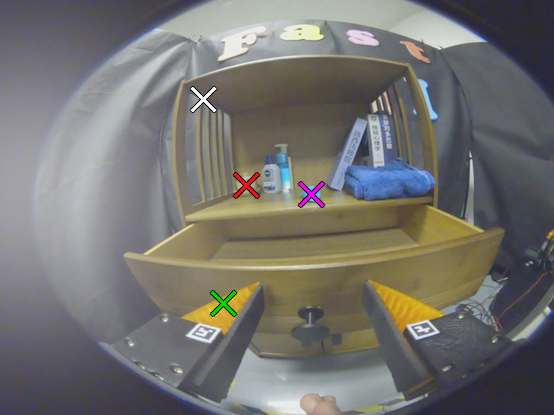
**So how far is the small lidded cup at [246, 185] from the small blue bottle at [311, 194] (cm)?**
about 30.4 centimeters

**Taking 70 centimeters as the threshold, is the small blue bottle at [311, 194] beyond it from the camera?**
no

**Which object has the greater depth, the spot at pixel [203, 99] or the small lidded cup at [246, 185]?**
the small lidded cup at [246, 185]

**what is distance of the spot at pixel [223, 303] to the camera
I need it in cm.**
about 10.9 centimeters

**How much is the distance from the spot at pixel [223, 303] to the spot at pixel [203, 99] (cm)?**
about 57.1 centimeters

